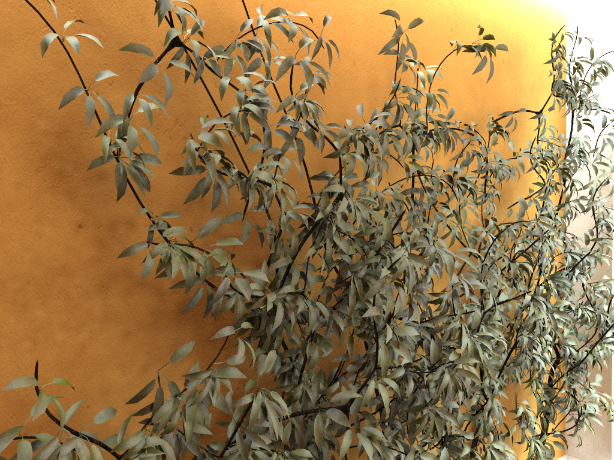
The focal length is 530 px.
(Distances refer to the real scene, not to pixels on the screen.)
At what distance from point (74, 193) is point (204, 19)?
2.15ft

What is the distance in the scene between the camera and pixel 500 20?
2609 millimetres

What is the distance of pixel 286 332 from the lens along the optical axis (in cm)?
153

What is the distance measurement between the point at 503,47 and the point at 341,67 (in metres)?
0.60

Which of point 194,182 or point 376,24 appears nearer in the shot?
point 194,182

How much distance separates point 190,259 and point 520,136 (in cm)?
209

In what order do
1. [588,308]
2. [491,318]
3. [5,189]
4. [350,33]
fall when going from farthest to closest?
[588,308], [350,33], [491,318], [5,189]

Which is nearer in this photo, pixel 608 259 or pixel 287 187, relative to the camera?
pixel 287 187

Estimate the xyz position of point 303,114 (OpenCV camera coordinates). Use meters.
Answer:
(-0.01, -0.29, 1.34)

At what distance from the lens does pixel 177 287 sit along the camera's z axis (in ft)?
4.59

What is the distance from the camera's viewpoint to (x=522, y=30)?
8.97ft

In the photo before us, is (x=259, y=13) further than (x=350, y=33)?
No

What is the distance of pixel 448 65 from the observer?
2.35 meters

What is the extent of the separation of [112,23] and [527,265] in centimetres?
164

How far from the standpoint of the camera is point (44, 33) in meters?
1.33

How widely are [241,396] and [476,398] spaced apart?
95 cm

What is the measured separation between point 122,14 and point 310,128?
60 cm

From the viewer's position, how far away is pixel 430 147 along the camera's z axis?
89.8 inches

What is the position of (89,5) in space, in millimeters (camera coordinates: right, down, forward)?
(-572, -591, 1399)

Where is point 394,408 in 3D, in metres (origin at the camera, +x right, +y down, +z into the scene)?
(0.28, 0.57, 1.71)

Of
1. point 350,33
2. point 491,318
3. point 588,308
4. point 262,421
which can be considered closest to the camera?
point 262,421

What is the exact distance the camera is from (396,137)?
1.65 meters

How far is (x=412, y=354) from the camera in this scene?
66.2 inches
